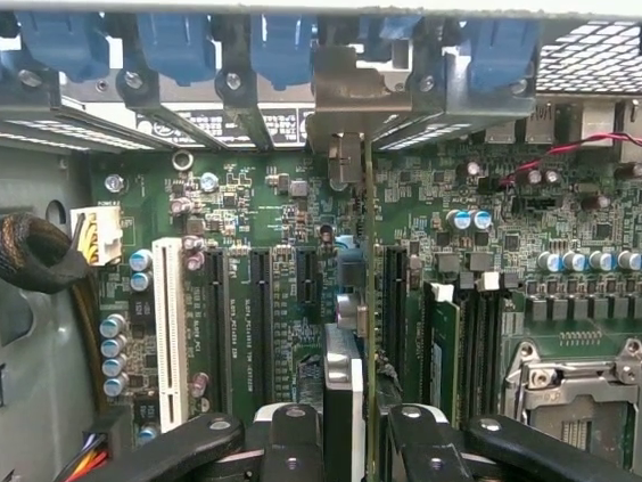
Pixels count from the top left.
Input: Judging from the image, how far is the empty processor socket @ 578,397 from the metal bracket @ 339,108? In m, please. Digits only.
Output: 0.209
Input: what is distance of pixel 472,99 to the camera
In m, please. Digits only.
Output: 0.100
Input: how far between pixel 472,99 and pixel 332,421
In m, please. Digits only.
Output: 0.091
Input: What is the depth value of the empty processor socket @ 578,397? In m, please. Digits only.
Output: 0.226
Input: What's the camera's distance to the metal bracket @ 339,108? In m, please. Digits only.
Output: 0.100
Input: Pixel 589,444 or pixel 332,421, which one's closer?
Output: pixel 332,421
